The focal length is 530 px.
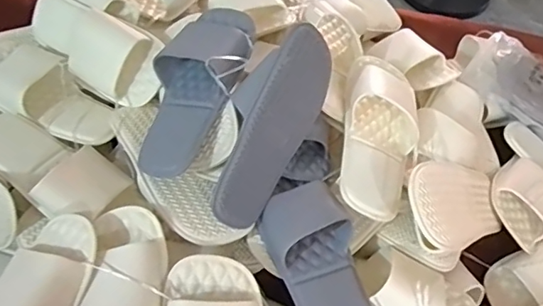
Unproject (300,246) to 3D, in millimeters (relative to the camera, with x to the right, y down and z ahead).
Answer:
(34, 109, 615)

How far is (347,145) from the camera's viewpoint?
0.657 m

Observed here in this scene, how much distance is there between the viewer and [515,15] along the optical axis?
225.5 cm

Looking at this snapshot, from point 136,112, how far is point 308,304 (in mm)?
332

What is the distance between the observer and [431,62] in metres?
0.837

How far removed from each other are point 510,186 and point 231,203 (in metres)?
0.402

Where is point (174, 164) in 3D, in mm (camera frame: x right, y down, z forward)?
(-107, 12, 583)

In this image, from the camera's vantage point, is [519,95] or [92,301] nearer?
[92,301]

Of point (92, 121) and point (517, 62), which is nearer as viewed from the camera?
point (92, 121)

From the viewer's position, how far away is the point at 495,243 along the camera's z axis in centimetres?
73.6

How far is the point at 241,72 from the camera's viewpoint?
613 millimetres

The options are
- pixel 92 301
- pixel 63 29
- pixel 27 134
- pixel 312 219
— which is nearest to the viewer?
pixel 92 301

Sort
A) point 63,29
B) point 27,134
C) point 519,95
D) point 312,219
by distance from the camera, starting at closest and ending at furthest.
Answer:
point 312,219 < point 27,134 < point 63,29 < point 519,95

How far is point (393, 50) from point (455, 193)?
296mm

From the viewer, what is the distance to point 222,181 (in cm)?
56.7

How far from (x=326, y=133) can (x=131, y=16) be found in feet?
1.049

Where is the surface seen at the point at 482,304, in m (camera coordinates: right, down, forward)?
(0.278, 0.199, 0.694)

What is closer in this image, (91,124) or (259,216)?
(259,216)

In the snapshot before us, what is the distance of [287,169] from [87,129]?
0.874ft

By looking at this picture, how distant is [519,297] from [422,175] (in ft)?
0.858

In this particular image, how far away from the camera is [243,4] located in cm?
77.0

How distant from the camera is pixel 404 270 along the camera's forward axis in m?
0.588

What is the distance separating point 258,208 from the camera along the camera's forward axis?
609mm
